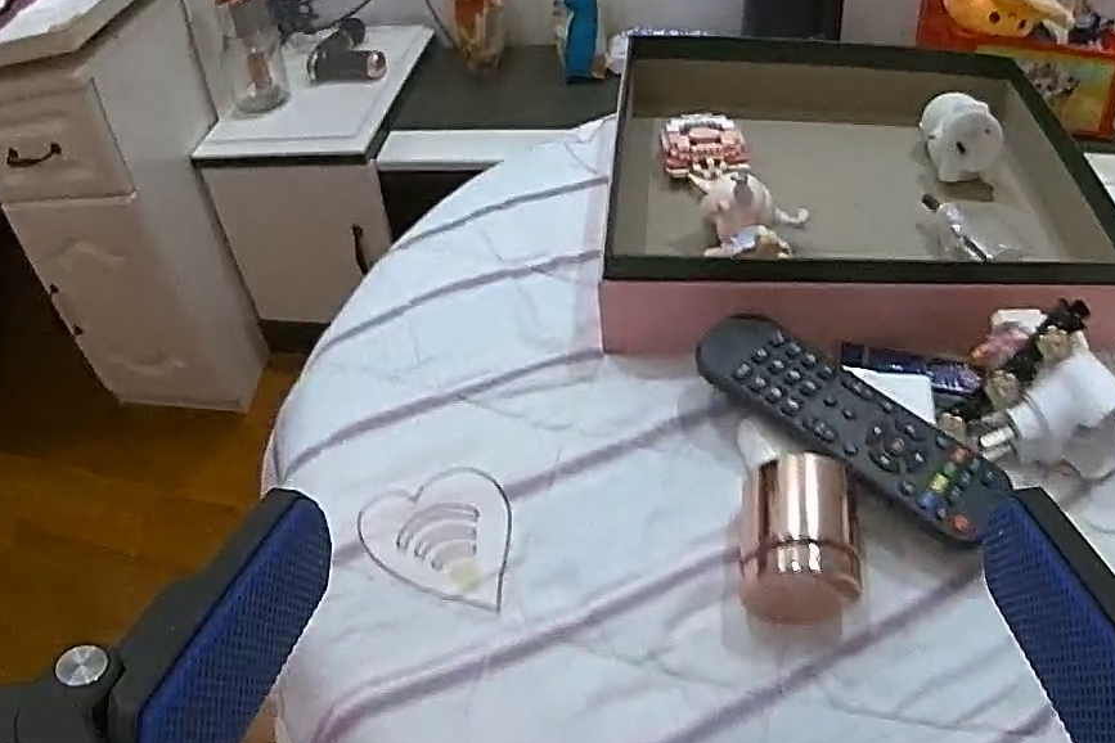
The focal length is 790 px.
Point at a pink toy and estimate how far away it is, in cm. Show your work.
Pixel: (702, 145)
Edges: (661, 162), (739, 130)
Size in pixels = sqrt((739 - 661)**2 + (162 - 130)**2) = 84 px
True size ~ 5.3 cm
Depth = focal length * true size / size in pixels = 790 * 5.3 / 84 = 49.8 cm
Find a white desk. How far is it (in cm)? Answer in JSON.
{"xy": [66, 143], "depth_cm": 83.1}
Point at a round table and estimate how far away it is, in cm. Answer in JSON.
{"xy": [619, 708], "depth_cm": 25.1}
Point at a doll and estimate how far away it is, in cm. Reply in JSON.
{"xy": [743, 214], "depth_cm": 41.0}
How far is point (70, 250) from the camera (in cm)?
94.9
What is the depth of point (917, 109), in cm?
53.9
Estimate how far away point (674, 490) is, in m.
0.322
